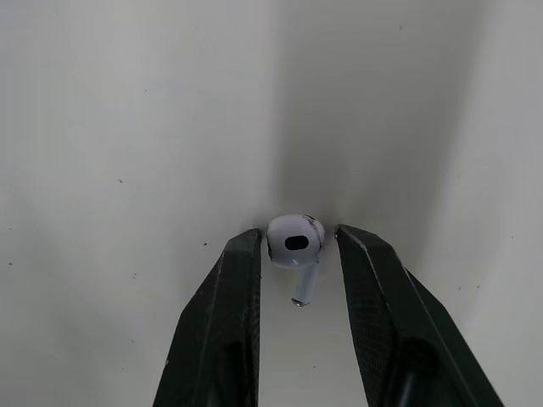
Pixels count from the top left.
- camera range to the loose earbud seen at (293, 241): 93 millimetres
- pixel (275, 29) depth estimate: 77 millimetres
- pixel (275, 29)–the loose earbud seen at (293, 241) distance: 54 millimetres
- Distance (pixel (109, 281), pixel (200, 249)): 33 millimetres
